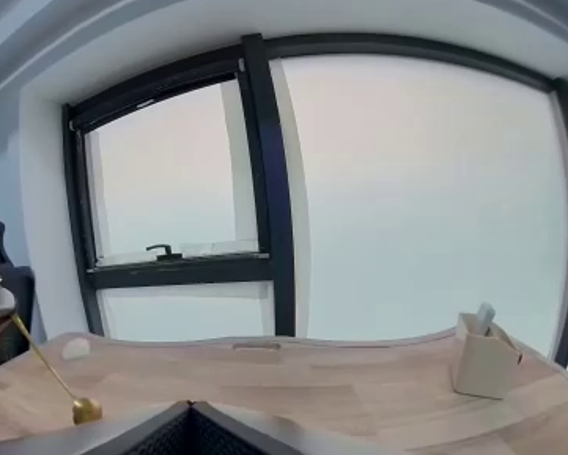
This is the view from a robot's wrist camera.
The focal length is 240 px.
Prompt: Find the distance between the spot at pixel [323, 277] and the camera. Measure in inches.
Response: 36.0 inches

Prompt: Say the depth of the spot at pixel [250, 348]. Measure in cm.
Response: 50.8 centimeters

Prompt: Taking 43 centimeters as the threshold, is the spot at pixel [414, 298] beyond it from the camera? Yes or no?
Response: yes

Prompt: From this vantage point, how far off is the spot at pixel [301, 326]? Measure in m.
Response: 0.869 meters

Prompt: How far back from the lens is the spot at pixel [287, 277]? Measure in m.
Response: 0.805 meters

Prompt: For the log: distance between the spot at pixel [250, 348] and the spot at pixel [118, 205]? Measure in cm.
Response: 83.6 centimeters

